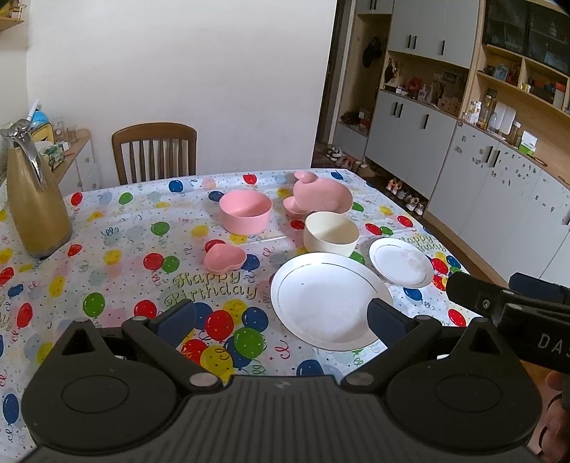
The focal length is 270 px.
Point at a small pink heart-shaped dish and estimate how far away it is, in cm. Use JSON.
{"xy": [224, 258], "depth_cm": 47.6}
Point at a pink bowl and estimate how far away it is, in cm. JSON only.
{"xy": [246, 209], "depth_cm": 59.7}
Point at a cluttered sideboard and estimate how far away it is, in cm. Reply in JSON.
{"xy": [456, 97], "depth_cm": 179.1}
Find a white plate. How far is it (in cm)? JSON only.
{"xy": [398, 261], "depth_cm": 55.1}
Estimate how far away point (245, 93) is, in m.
1.245
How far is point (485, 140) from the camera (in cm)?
151.5
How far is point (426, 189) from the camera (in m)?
2.182
